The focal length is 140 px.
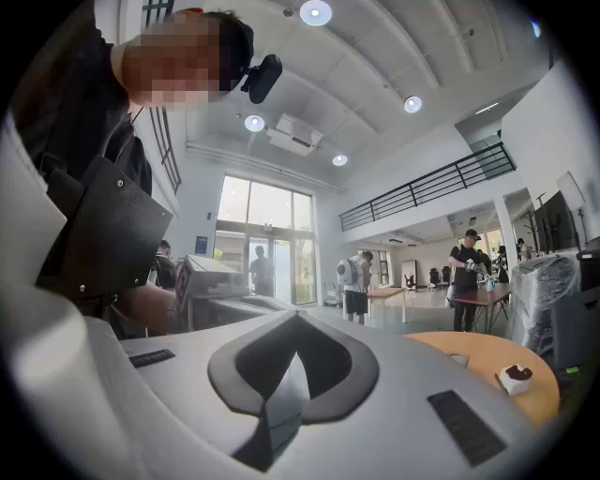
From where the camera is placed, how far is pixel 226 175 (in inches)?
180.01

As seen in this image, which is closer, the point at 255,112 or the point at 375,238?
the point at 255,112

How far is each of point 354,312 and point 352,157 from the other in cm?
610.9

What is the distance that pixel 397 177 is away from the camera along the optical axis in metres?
4.378

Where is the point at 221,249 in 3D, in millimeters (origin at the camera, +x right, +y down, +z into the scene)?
(-2496, 390, 4156)

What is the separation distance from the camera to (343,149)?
525.5 cm

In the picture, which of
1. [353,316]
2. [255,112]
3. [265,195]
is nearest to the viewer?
[353,316]

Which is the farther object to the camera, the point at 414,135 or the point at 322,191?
the point at 322,191

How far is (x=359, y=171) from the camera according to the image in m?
5.944

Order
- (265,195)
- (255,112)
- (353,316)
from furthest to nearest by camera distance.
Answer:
(265,195)
(255,112)
(353,316)

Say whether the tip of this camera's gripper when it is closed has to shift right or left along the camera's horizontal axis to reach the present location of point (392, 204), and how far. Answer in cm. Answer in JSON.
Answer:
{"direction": "right", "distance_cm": 340.4}

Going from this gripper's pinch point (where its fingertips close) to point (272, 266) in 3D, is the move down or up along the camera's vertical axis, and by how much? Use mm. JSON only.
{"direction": "down", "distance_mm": 988}

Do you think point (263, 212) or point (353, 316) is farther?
point (263, 212)

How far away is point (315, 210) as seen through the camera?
6.193 m

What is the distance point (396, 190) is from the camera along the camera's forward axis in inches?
174.62

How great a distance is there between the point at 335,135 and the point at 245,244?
521.9 cm

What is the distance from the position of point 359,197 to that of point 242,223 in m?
5.014

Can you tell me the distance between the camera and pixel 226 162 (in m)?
4.452

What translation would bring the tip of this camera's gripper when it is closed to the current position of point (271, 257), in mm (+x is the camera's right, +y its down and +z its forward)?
(-1027, 661, 4906)

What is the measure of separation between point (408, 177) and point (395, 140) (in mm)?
1708

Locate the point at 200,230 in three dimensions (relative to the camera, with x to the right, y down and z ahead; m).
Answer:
(-2.971, -0.223, 3.688)

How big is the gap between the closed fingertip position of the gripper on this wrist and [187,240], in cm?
466.3

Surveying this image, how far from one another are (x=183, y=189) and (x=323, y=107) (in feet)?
17.068

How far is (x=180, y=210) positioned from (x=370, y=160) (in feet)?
24.030

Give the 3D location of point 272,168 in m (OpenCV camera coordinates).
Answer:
(-1.060, -2.664, 5.040)

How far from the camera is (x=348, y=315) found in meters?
2.541

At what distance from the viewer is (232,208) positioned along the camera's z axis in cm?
454.9
